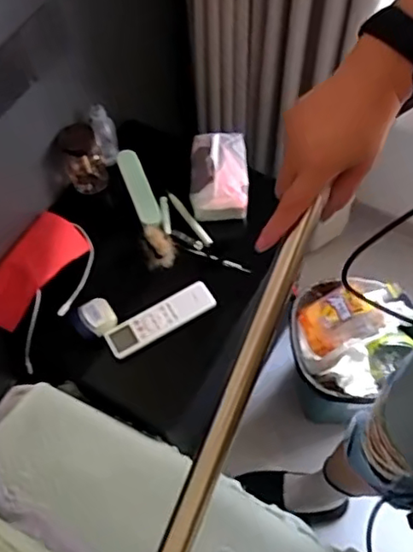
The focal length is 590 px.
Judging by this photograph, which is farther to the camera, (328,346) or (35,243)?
(328,346)

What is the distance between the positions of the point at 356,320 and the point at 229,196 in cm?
34.5

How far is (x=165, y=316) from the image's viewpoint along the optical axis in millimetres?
900

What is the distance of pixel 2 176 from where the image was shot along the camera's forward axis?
3.205ft

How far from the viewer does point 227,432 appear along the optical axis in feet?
1.419

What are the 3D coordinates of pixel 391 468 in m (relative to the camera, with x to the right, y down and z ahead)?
(0.247, 0.257, 0.804)

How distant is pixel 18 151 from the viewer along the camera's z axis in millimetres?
962

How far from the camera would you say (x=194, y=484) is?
422mm

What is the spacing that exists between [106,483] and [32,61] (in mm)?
590

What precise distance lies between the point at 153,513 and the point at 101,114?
2.066ft

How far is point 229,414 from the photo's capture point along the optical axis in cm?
43.4

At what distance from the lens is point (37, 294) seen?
0.900 metres

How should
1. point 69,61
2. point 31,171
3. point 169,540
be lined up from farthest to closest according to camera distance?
1. point 31,171
2. point 69,61
3. point 169,540

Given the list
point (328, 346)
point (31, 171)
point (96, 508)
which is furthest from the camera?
point (328, 346)

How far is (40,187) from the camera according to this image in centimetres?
102.3

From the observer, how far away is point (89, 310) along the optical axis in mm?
892

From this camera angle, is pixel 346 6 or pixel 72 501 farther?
pixel 346 6

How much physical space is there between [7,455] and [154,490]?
20.1cm

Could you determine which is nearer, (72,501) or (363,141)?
(363,141)

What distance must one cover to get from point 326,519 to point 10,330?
75.9 centimetres

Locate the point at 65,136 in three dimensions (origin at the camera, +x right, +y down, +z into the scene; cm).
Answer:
(-23.5, -23.3, 97.7)

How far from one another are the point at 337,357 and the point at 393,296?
15.8 cm

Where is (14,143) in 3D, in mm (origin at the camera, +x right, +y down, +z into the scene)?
(-311, -215, 948)
